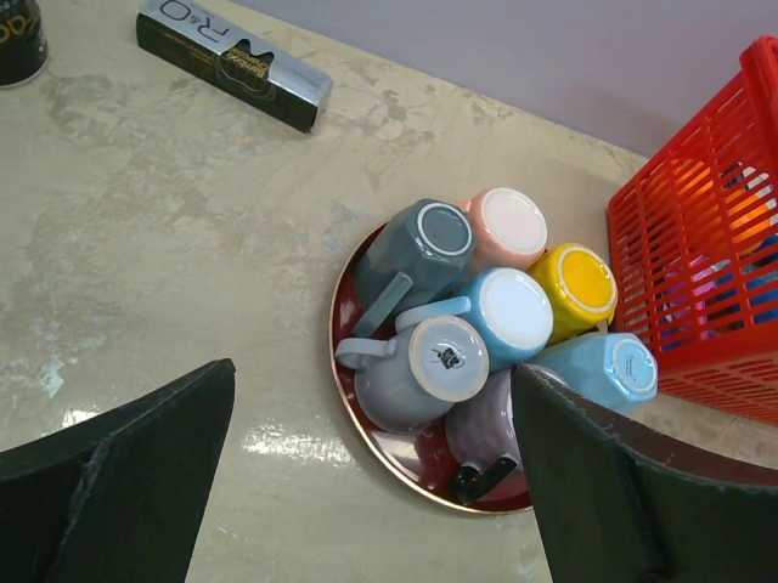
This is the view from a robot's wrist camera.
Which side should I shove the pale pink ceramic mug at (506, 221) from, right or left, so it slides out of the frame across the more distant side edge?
right

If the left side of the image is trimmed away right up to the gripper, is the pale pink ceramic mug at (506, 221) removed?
no

